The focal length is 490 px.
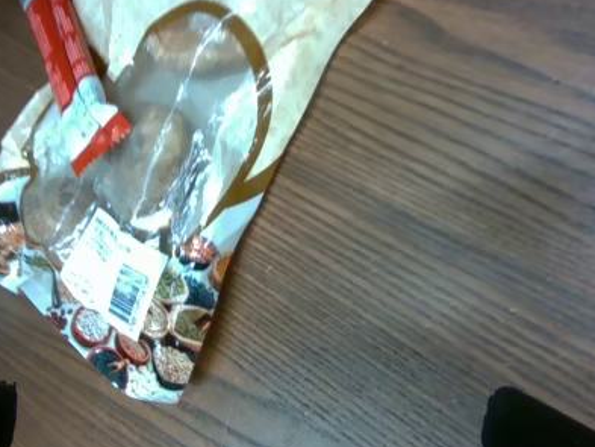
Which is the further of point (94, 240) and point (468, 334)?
point (94, 240)

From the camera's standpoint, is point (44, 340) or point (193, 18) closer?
point (193, 18)

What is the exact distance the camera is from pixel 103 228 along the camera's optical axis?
20.3 cm

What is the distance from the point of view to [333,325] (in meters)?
0.192

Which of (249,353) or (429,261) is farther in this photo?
(249,353)

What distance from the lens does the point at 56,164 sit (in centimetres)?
22.1

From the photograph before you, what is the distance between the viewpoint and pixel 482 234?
0.173 meters

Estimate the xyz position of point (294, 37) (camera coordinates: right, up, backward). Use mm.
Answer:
(-2, 68, -182)

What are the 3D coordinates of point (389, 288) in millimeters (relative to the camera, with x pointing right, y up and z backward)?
(33, -24, -184)

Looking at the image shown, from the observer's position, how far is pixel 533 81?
0.551 feet

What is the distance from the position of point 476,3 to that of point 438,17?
1.3 centimetres

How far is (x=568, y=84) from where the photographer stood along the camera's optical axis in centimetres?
16.4

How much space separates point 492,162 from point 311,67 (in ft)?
0.241

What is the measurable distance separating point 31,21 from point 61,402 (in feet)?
0.659

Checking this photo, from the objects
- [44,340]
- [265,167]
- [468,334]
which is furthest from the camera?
[44,340]

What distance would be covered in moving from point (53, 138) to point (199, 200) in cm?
9.1

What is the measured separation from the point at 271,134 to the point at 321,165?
23 millimetres

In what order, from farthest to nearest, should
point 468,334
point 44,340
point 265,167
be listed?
point 44,340, point 265,167, point 468,334

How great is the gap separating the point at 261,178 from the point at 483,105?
0.084 meters

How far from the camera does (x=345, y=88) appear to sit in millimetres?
192

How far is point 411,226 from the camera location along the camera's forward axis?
0.182 meters

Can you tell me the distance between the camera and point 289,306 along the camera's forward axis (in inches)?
7.86

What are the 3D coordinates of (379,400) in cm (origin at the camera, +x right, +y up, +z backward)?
(3.0, -6.6, -18.5)
